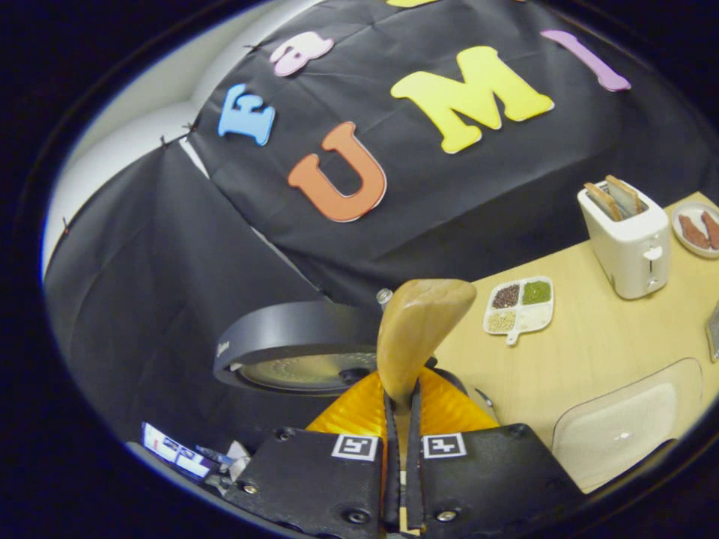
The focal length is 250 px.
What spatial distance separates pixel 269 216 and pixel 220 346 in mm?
709

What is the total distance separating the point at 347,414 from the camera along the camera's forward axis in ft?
0.289

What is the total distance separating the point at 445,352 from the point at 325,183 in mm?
647

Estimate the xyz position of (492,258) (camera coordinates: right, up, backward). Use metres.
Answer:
(0.393, 0.039, -0.640)

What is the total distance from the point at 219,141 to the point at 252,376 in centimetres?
90.9

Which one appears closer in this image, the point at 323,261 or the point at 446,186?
the point at 446,186

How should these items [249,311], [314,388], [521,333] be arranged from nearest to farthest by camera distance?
[314,388] → [521,333] → [249,311]

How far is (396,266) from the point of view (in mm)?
790

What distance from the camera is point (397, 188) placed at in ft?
2.135

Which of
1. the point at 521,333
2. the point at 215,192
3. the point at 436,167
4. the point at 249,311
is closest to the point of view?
the point at 521,333

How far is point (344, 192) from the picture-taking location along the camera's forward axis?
2.343 ft

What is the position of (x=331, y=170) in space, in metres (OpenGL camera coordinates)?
(-0.096, 0.344, -0.684)

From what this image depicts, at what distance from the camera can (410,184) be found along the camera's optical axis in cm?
63.1

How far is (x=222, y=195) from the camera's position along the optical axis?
73.6 cm

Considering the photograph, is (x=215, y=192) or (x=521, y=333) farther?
(x=215, y=192)

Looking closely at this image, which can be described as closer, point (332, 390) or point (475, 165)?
point (332, 390)

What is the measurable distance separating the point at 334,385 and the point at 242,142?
0.878 meters

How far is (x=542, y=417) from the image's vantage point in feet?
0.718

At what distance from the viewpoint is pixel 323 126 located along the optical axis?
1.982 feet

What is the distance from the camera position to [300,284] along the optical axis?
85.6 centimetres

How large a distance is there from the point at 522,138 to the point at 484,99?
155mm

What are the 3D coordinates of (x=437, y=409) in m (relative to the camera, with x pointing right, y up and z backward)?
(0.032, -0.071, -0.086)

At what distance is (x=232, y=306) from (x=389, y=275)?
26.52 inches
